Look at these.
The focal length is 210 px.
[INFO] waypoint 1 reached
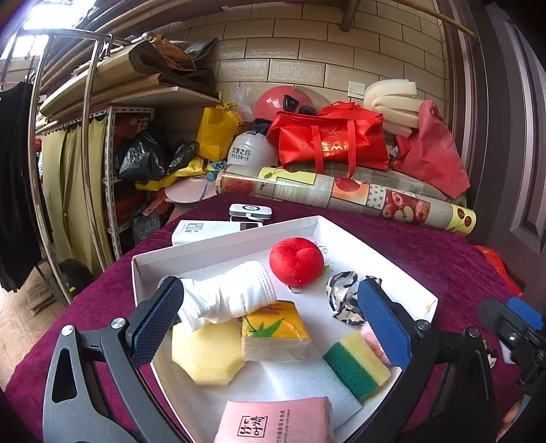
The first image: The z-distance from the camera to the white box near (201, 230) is 0.320 m.
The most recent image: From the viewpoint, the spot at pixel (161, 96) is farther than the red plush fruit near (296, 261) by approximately 0.370 m.
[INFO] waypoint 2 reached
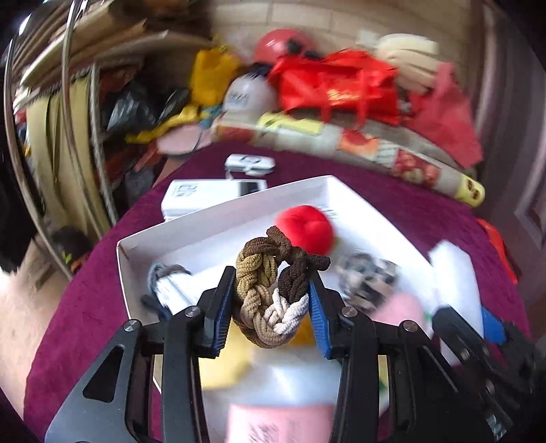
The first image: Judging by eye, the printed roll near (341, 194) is 0.553 m from the camera.
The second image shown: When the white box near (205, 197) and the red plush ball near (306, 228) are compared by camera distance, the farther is the white box.
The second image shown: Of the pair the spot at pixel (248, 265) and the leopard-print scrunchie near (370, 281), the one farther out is the leopard-print scrunchie near (370, 281).
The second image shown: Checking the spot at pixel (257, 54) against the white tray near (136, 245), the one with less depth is the white tray near (136, 245).
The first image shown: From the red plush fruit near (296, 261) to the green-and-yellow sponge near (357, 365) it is 0.132 m.
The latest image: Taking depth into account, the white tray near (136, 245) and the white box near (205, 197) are 0.117 m apart.
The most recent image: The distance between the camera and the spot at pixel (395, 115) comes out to 0.525 m.
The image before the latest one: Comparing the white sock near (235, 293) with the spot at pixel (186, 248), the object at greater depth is the spot at pixel (186, 248).
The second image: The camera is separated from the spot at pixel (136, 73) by 0.613 m.
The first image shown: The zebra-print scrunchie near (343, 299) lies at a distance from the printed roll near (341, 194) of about 0.404 m.
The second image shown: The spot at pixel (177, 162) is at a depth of 0.690 m.
